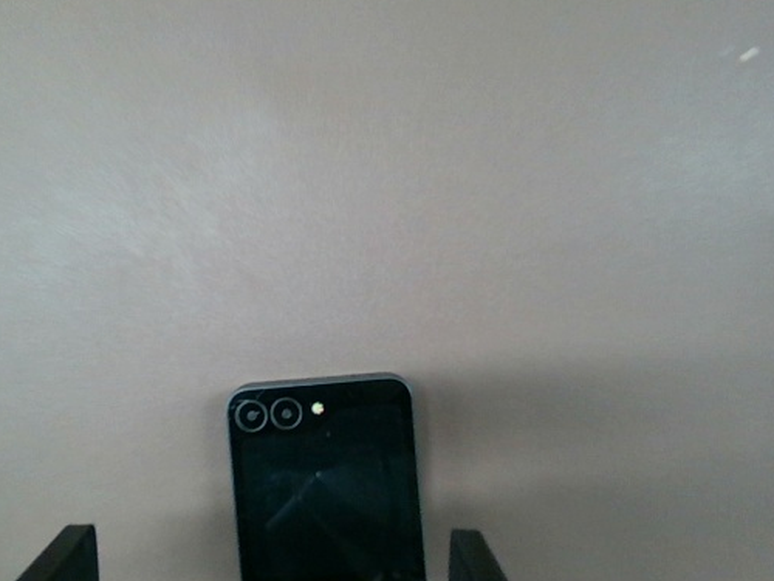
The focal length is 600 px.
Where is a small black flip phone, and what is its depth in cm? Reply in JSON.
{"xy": [325, 487], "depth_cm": 23.0}
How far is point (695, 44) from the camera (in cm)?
23.6
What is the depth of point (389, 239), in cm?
24.0
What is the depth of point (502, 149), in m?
0.24
